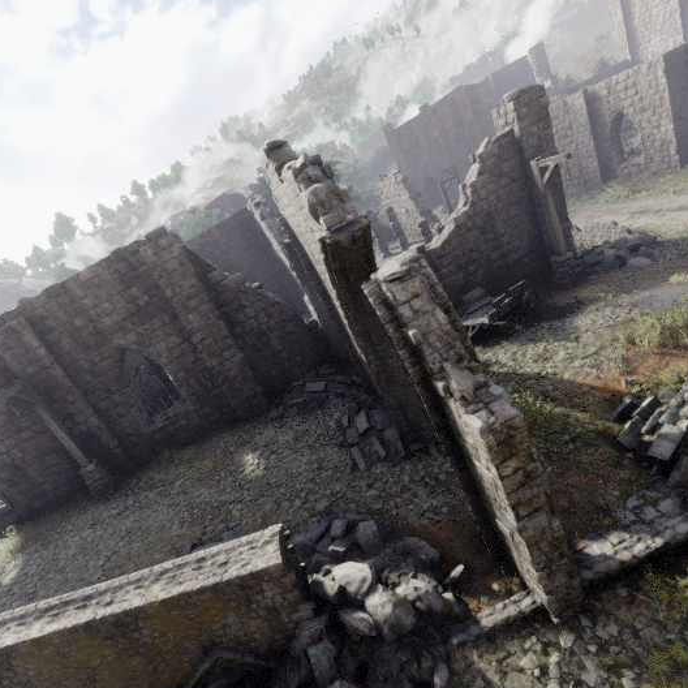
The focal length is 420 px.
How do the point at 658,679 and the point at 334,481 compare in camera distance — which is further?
the point at 334,481

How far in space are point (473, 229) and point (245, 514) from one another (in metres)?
13.3

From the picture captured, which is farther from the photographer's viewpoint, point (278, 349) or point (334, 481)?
point (278, 349)

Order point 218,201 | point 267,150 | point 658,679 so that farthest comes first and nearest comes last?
point 218,201 → point 267,150 → point 658,679

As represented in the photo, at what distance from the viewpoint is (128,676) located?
253 inches

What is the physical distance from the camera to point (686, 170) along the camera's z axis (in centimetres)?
2376

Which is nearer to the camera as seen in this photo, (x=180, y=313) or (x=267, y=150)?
(x=267, y=150)

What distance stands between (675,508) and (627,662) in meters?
2.69

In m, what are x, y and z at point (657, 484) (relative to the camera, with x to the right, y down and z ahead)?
(5.68, 2.56, 7.71)

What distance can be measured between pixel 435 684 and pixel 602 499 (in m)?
4.40

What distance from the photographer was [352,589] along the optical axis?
23.4 feet

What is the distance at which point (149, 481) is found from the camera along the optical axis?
13.7m

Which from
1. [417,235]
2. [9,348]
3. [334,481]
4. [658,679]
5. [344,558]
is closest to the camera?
[658,679]

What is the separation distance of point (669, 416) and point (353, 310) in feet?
21.7

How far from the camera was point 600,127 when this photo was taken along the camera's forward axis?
2758 centimetres

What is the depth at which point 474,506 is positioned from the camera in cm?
696

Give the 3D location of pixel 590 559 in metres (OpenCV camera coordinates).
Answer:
(4.04, 3.56, 6.86)

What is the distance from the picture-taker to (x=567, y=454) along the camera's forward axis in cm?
881

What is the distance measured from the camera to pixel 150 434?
50.4 ft

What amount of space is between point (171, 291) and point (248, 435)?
560 cm

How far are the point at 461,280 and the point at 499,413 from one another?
12.6m

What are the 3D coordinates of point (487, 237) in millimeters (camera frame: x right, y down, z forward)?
(5677, -4181, 17076)

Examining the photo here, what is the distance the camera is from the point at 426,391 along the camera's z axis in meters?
6.24
